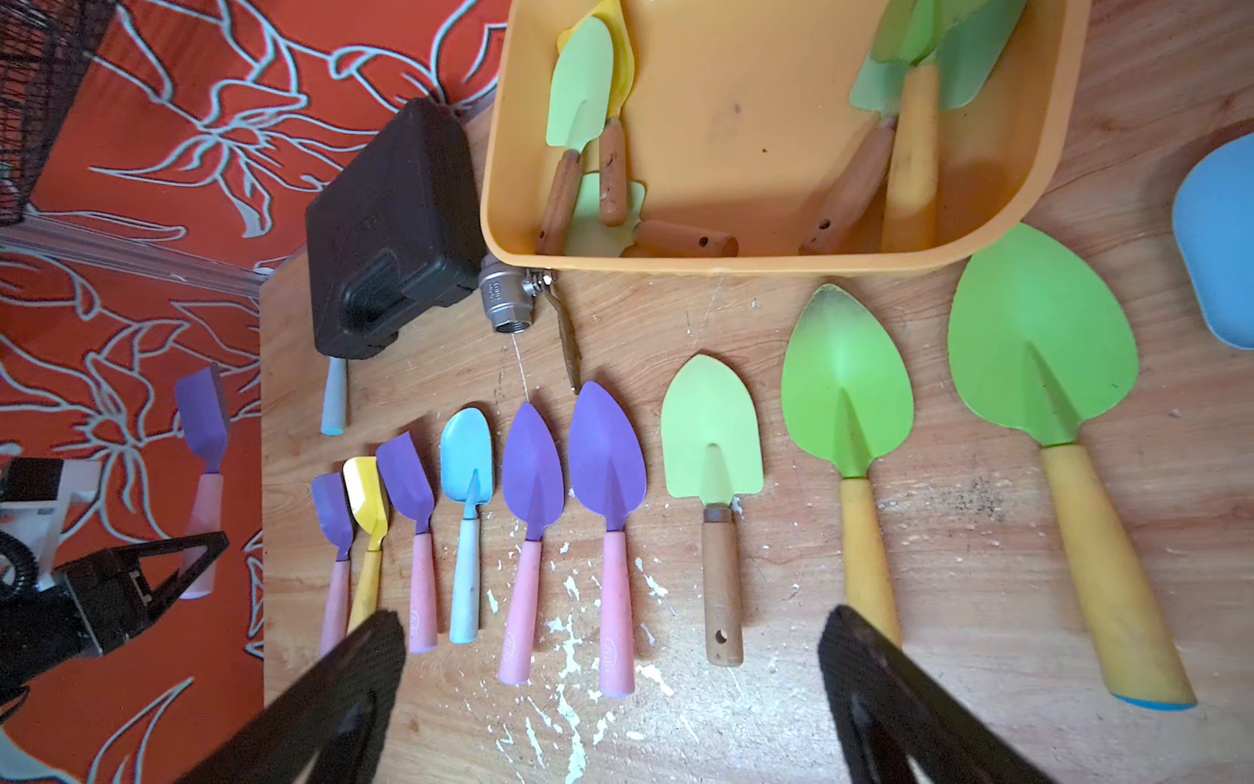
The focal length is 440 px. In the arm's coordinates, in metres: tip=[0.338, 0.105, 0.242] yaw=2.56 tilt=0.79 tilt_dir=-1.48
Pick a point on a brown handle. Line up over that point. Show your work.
Brown handle: at (720, 553)
Going straight down, the gripper lands at: (801, 506)
Gap right in the image ~ -0.047 m
Gap up in the image ~ -0.029 m
Image right, in the arm's axes = (cos(yaw), sin(yaw)) = (cos(2.56), sin(2.56)) = (-0.836, 0.549)
Image up, in the arm's axes = (-sin(yaw), cos(yaw)) = (-0.549, -0.836)
Move = gap right * image right + gap up * image up = -0.047 * (-0.836, 0.549) + (-0.029) * (-0.549, -0.836) = (0.055, -0.002) m
Goal = tip + move = (0.338, 0.105) + (0.055, -0.002) = (0.393, 0.103) m
Length of the move = sqrt(0.055**2 + (-0.002)**2) = 0.055 m
Lined up already (within 0.02 m)? 0.055 >= 0.02, so no
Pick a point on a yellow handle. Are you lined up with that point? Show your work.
Yellow handle: at (1134, 654)
Going straight down, the gripper lands at: (801, 506)
Gap right in the image ~ 0.134 m
Gap up in the image ~ -0.044 m
Image right, in the arm's axes = (cos(yaw), sin(yaw)) = (cos(2.56), sin(2.56)) = (-0.836, 0.549)
Image up, in the arm's axes = (-sin(yaw), cos(yaw)) = (-0.549, -0.836)
Move = gap right * image right + gap up * image up = 0.134 * (-0.836, 0.549) + (-0.044) * (-0.549, -0.836) = (-0.088, 0.110) m
Goal = tip + move = (0.338, 0.105) + (-0.088, 0.110) = (0.250, 0.215) m
Length of the move = sqrt((-0.088)**2 + 0.110**2) = 0.141 m
Lined up (within 0.02 m)? 0.141 >= 0.02, so no
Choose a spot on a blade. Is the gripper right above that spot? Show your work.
Blade: at (533, 485)
Going straight down, the gripper lands at: (801, 506)
Gap right in the image ~ -0.220 m
Gap up in the image ~ 0.002 m
Image right, in the arm's axes = (cos(yaw), sin(yaw)) = (cos(2.56), sin(2.56)) = (-0.836, 0.549)
Image up, in the arm's axes = (-sin(yaw), cos(yaw)) = (-0.549, -0.836)
Move = gap right * image right + gap up * image up = -0.220 * (-0.836, 0.549) + 0.002 * (-0.549, -0.836) = (0.183, -0.122) m
Goal = tip + move = (0.338, 0.105) + (0.183, -0.122) = (0.521, -0.017) m
Length of the move = sqrt(0.183**2 + (-0.122)**2) = 0.220 m
Lined up (within 0.02 m)? 0.220 >= 0.02, so no
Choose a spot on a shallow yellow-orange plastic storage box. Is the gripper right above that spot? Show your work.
Shallow yellow-orange plastic storage box: at (742, 123)
Going straight down, the gripper lands at: (801, 506)
Gap right in the image ~ -0.027 m
Gap up in the image ~ 0.256 m
Image right, in the arm's axes = (cos(yaw), sin(yaw)) = (cos(2.56), sin(2.56)) = (-0.836, 0.549)
Image up, in the arm's axes = (-sin(yaw), cos(yaw)) = (-0.549, -0.836)
Move = gap right * image right + gap up * image up = -0.027 * (-0.836, 0.549) + 0.256 * (-0.549, -0.836) = (-0.118, -0.229) m
Goal = tip + move = (0.338, 0.105) + (-0.118, -0.229) = (0.220, -0.124) m
Length of the move = sqrt((-0.118)**2 + (-0.229)**2) = 0.258 m
Lined up (within 0.02 m)? 0.258 >= 0.02, so no
